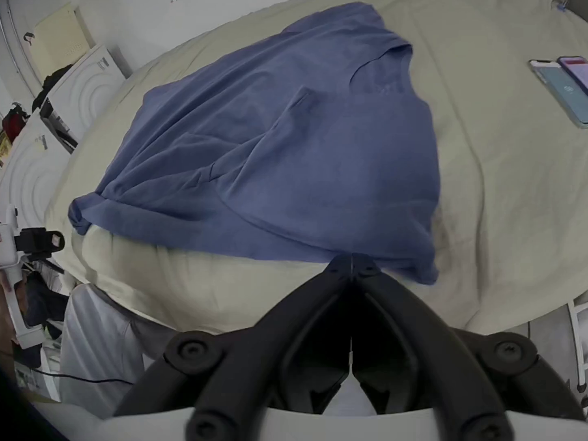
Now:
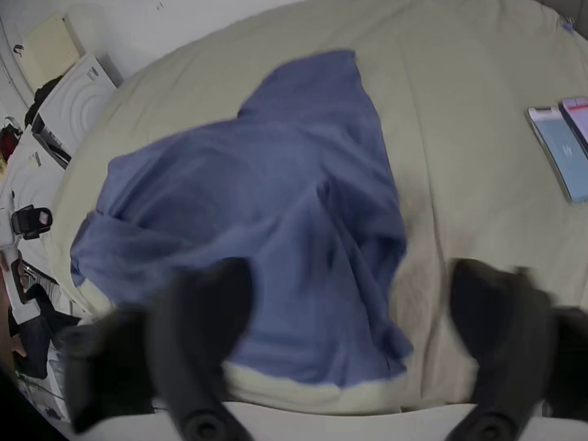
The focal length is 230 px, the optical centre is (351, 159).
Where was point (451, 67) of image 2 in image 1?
[459, 32]
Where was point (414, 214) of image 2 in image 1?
[442, 125]
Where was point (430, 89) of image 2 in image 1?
[442, 45]
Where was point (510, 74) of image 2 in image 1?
[511, 37]
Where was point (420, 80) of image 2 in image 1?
[433, 40]
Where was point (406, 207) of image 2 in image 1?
[434, 121]
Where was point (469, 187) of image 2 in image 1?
[487, 107]
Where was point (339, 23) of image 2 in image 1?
hidden
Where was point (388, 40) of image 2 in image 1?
[402, 15]
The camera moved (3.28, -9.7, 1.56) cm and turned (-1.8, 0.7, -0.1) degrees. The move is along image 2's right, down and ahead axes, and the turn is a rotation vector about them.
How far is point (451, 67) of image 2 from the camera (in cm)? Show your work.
Same point in image 1: (459, 32)
Lens distortion: too large to triangulate
Estimated depth ≈ 33.5 cm
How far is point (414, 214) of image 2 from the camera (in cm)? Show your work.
Same point in image 1: (442, 125)
Lens distortion: small
Corrected for the turn = (442, 125) rotated by (1.8, -0.7, 0.1) degrees = (439, 118)
Shift in y = 118 - 214 = -96 px
Pixels from centre = 118 - 159 = -41 px
Depth = (focal length × move down - pixels from centre × move ahead) / shift = (230 × (-9.7) - (-41) × 1.56) / (-96) = (-2231 - (-63.96)) / (-96) = -2167.04 / (-96) = 22.6 cm
